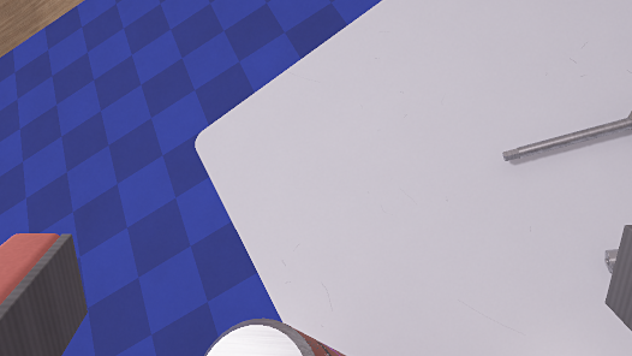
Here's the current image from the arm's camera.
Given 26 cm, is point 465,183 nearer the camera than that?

No.

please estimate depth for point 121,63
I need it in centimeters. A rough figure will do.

58 cm.

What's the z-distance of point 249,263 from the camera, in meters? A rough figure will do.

0.40 m.

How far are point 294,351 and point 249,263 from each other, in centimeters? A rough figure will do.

18 cm.

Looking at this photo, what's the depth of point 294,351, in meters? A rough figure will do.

0.23 m.

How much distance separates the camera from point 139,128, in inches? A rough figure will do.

20 in.

